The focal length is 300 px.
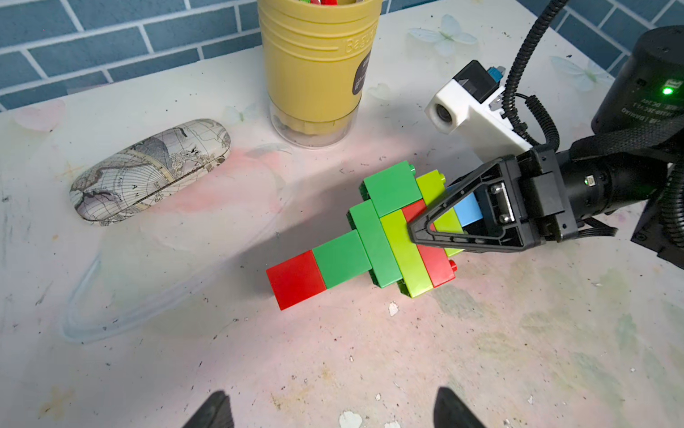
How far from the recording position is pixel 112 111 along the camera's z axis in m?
0.362

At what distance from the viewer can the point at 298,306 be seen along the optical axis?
28.2 centimetres

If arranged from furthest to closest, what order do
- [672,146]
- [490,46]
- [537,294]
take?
[490,46] → [537,294] → [672,146]

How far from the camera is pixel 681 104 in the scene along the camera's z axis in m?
0.179

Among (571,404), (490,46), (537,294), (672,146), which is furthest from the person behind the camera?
(490,46)

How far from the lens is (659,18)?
1.694 feet

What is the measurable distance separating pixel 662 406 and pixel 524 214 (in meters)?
0.247

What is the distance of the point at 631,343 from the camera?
309 millimetres

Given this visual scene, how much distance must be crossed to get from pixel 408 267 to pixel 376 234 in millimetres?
33

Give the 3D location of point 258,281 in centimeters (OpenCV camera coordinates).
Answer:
(-8.2, 6.2, 28.9)

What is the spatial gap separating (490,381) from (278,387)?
0.622ft

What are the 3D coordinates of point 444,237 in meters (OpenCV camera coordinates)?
(0.074, 0.017, 0.221)

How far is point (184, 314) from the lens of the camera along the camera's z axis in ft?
0.874

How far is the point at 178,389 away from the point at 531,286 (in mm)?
350

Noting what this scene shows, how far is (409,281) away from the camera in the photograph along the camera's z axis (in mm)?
224

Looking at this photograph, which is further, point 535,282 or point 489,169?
point 535,282

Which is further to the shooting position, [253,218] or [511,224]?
[253,218]

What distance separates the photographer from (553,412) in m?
0.268

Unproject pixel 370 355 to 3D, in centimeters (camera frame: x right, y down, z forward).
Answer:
(2.5, 12.0, 27.0)

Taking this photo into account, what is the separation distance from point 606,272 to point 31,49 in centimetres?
68.8

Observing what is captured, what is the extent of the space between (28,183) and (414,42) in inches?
21.32

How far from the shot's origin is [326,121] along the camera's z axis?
0.331 metres
